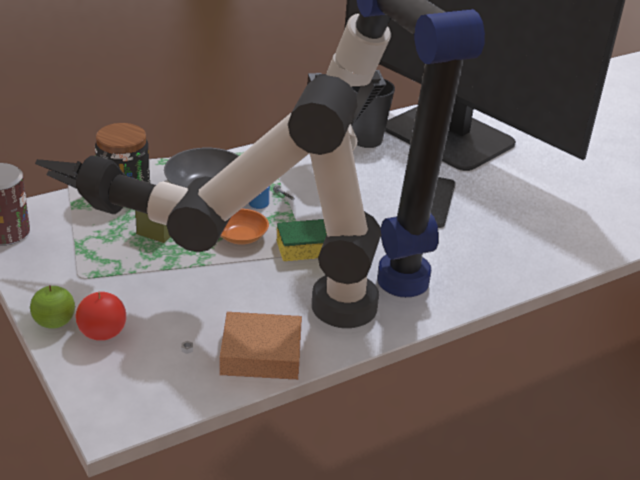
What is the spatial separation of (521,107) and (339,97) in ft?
1.931

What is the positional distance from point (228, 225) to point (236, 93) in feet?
7.264

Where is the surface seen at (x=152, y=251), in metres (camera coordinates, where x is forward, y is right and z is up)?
(1.546, -0.263, -0.018)

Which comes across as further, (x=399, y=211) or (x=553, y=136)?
(x=553, y=136)

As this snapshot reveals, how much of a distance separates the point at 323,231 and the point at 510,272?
0.303 metres

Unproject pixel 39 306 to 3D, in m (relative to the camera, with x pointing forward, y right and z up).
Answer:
(1.356, -0.386, -0.091)

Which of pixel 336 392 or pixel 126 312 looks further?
pixel 336 392

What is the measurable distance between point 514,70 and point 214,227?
68.2cm

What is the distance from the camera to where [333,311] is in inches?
55.44

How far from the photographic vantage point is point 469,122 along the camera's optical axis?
1883 millimetres

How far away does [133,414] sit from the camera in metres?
1.266

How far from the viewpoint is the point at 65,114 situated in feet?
11.607

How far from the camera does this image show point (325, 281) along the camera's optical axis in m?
1.457

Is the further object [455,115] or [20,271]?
[455,115]

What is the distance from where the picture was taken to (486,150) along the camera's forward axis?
1.849 meters

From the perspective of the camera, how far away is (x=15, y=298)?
1438mm

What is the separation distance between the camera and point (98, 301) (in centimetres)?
134.6
